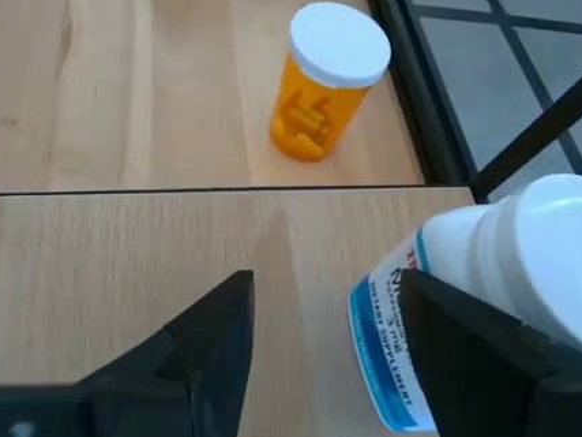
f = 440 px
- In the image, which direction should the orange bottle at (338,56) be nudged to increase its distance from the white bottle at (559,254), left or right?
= left
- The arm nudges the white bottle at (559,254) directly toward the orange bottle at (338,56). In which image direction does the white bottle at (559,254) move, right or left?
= left
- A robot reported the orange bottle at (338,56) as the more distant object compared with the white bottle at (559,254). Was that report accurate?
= yes
